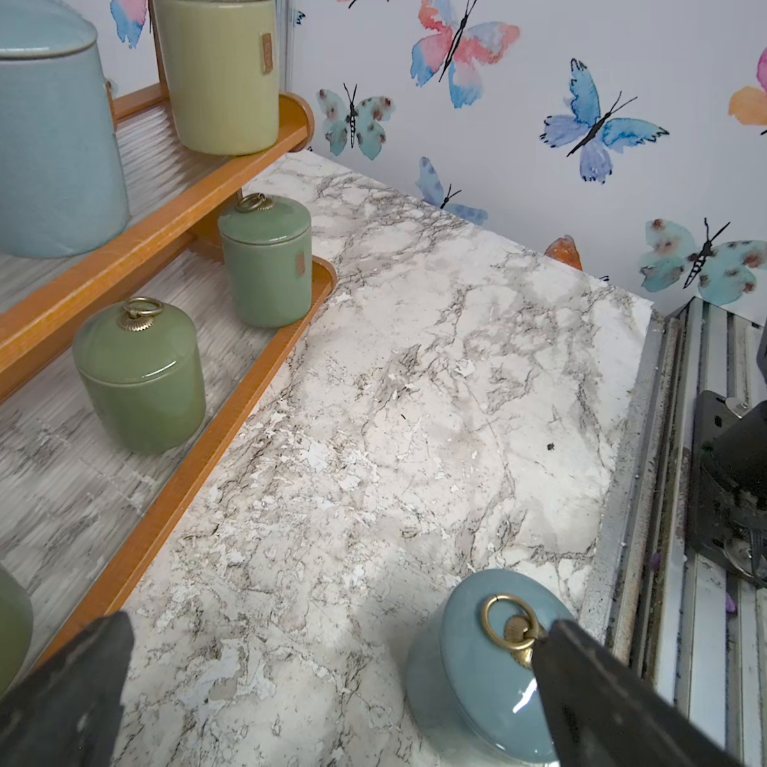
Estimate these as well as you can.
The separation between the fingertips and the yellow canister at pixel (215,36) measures 12 inches.
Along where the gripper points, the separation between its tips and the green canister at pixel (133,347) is 7 inches.
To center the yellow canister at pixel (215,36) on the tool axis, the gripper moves 3 inches to the left and 6 inches up.
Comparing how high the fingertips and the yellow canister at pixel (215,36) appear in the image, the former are lower.
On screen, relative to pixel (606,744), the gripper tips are higher.
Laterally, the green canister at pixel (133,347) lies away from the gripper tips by 5 inches to the left.
